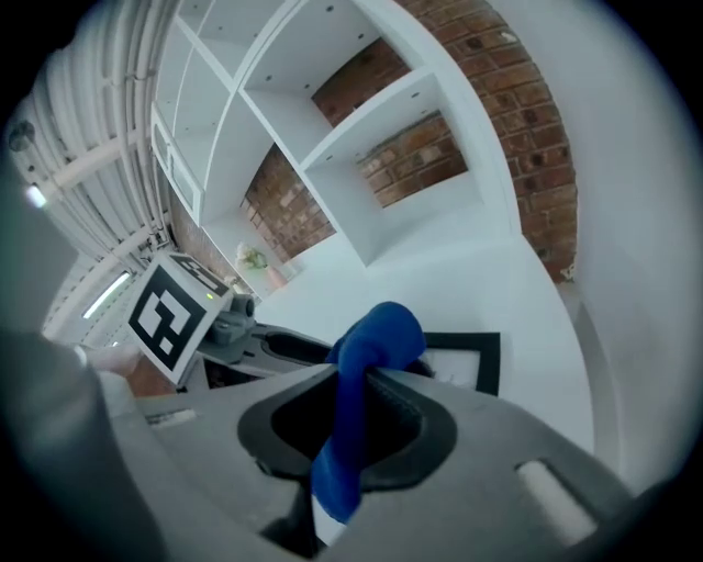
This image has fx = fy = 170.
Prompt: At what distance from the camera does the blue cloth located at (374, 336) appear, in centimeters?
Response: 10.7

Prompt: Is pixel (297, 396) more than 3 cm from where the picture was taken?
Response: yes

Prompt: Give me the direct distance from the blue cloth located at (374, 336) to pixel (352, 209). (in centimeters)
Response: 31.7

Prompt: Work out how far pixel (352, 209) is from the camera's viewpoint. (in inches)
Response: 14.0

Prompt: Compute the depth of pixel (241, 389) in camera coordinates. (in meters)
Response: 0.061

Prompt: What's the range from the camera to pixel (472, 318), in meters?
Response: 0.142

